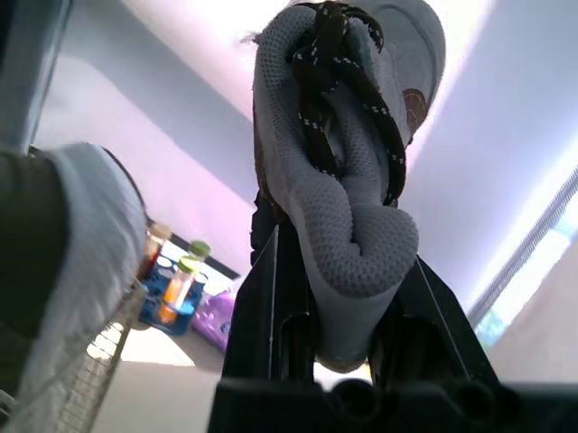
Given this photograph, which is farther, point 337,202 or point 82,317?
point 82,317

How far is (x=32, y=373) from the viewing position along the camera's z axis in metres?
0.193

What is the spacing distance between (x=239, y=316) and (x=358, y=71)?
51mm

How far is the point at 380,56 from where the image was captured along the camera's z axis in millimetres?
81

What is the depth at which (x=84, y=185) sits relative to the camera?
174 mm

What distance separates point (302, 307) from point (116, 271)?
172 millimetres

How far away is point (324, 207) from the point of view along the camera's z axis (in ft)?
0.200

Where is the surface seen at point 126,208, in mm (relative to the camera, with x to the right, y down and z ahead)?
(-91, -3, 195)

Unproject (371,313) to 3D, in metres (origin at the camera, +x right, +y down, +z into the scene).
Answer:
(0.015, 0.017, 0.061)

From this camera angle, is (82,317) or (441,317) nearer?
(441,317)

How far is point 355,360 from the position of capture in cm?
7.3

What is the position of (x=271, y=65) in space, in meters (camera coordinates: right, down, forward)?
(-0.003, -0.030, 0.070)

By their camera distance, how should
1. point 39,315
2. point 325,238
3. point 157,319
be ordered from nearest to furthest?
1. point 325,238
2. point 39,315
3. point 157,319

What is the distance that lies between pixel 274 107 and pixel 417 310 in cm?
4.7

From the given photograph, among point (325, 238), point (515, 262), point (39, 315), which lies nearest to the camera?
point (325, 238)

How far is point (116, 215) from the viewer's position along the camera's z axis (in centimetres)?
18.7

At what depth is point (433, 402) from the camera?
49 mm

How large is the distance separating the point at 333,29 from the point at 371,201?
0.035 m

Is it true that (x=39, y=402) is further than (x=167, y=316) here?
No

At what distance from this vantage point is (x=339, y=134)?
2.76 inches

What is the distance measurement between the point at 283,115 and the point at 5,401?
0.223m

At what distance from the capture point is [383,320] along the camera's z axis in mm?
66
